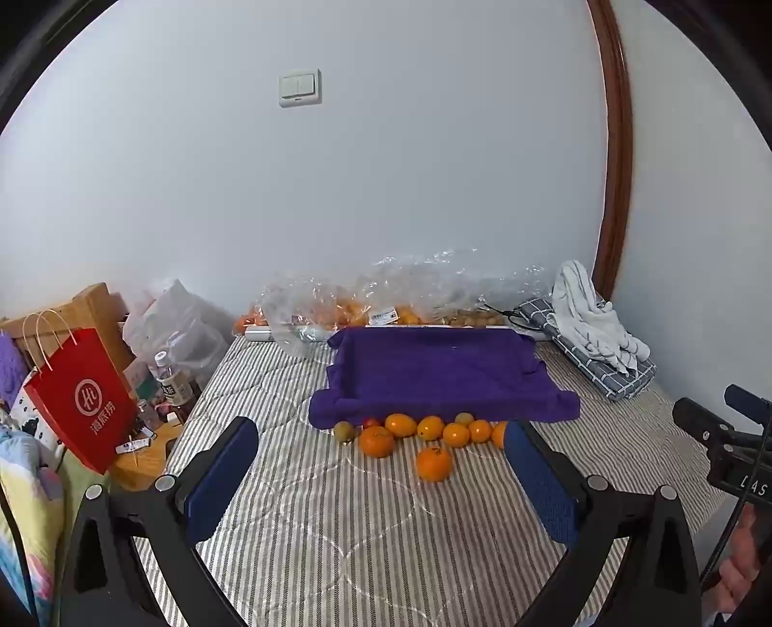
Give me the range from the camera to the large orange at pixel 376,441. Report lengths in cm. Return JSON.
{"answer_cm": 33.4}

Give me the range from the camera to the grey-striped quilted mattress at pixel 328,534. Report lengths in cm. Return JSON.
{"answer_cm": 24.7}

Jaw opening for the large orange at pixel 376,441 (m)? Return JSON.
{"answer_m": 0.042}

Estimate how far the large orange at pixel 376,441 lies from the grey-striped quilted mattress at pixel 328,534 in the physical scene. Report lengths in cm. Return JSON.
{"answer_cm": 12.5}

